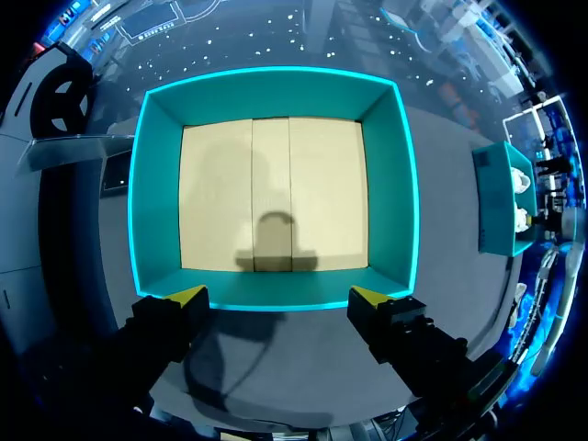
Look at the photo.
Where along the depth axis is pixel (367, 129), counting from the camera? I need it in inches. 12.3 in
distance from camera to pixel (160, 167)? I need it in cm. 25.9 cm
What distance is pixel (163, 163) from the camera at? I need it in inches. 10.4 in
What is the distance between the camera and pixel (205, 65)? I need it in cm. 31.9 cm
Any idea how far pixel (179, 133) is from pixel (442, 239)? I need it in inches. 24.2 in
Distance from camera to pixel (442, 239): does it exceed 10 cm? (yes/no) yes
